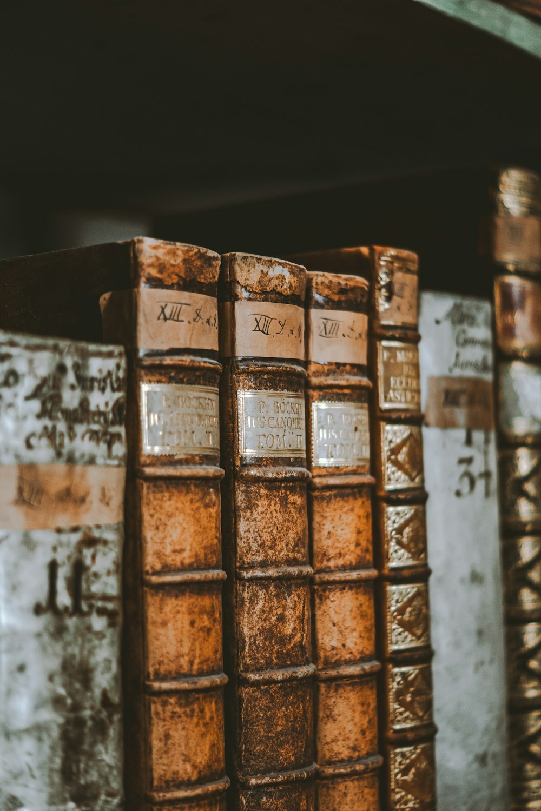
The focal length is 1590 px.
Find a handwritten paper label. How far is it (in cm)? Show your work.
Position in the image: (162, 319)
Opposite edges: (101, 312), (217, 324)
Apparent size = √((217 - 101)² + (324 - 312)²) = 117 px
Real size ≈ 5.5 cm
Distance = focal length · real size / apparent size = 1590 · 5.5 / 117 = 74.7 cm
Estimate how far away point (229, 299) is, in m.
0.782
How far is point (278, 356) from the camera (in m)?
0.791
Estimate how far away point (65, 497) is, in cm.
71.6
